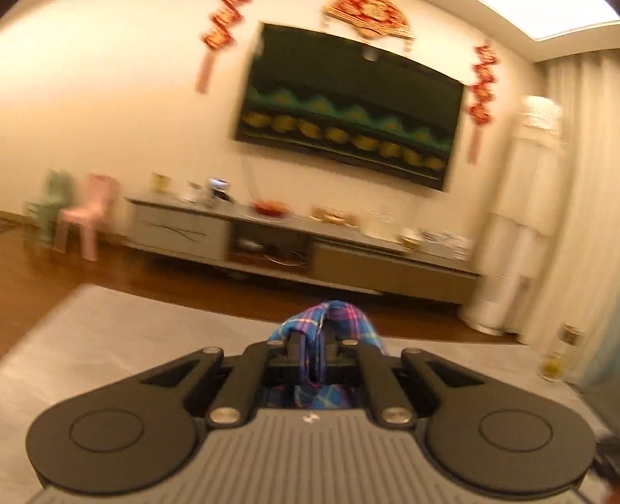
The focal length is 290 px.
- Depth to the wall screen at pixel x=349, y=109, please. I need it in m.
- 1.57 meters
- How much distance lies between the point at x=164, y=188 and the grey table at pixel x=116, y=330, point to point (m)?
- 1.63 meters
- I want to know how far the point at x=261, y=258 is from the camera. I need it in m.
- 1.67 meters
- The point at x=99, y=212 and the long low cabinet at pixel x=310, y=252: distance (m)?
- 1.56 meters
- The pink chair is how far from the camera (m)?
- 1.55 meters
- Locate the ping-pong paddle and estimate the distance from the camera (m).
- no ping-pong paddle in view
